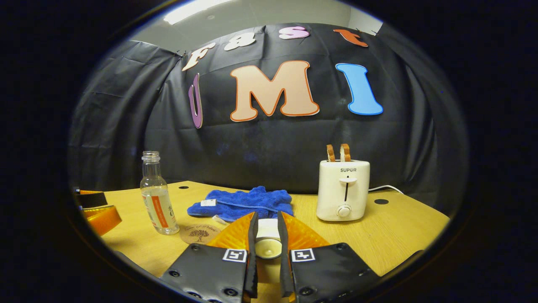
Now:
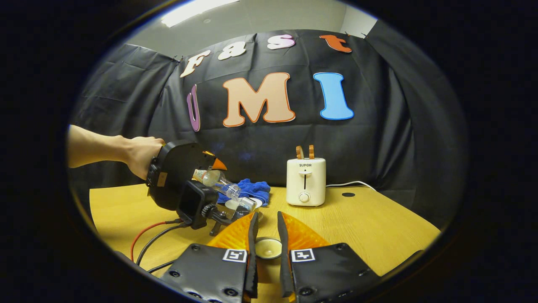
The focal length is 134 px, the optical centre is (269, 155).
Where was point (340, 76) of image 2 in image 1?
[364, 69]
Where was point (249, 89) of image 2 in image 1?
[262, 77]
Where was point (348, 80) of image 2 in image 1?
[372, 73]
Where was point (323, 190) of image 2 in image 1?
[364, 200]
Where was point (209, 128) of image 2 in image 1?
[213, 123]
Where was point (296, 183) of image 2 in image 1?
[333, 193]
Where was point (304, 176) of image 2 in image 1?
[346, 185]
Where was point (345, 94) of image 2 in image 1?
[371, 87]
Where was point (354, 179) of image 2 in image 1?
[384, 183]
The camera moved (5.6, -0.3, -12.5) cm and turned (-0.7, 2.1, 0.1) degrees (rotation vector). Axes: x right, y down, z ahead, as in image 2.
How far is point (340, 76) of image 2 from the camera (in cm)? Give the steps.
In image 1: (364, 69)
Lens distortion: too large to triangulate
Depth by eye ≈ 51.6 cm
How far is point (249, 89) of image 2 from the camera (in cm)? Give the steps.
In image 1: (262, 77)
Lens distortion: too large to triangulate
Depth by eye ≈ 63.2 cm
